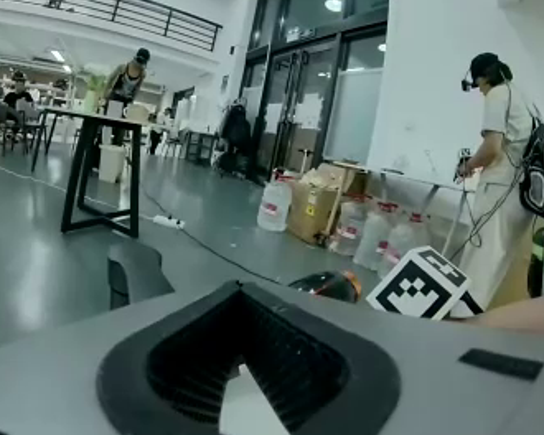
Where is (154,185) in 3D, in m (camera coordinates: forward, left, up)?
(2.788, 1.436, 0.358)

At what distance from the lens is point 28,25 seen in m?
2.445

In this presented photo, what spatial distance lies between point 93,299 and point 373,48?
3.692m

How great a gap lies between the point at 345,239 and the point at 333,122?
6.006 ft

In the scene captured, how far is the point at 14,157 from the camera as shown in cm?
208.0

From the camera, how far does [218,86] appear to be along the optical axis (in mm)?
4999

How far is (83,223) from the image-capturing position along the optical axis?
52.30 inches

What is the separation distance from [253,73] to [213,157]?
79.03 inches

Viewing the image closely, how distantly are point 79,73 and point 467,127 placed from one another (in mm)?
8160

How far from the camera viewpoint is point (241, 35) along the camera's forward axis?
431.9 cm

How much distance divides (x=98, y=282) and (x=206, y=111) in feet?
17.165

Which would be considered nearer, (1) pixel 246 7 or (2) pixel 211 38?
(1) pixel 246 7

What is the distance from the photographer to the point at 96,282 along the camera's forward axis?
98.8 cm

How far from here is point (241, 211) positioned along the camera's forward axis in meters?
2.696

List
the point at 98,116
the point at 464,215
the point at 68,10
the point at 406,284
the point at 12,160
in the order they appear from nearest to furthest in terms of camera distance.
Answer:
1. the point at 406,284
2. the point at 98,116
3. the point at 464,215
4. the point at 12,160
5. the point at 68,10

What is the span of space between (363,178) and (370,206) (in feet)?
1.488

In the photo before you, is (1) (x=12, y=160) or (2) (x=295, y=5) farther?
(2) (x=295, y=5)

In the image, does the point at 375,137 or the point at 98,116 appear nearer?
the point at 98,116

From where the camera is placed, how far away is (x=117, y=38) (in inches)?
143.03

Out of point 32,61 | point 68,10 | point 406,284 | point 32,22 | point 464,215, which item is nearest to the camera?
point 406,284

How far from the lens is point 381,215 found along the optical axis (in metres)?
1.883

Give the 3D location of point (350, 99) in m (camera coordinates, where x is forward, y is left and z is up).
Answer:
(2.952, -1.066, 1.500)

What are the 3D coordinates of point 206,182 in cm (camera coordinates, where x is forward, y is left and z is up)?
(374.5, 101.8, 54.1)
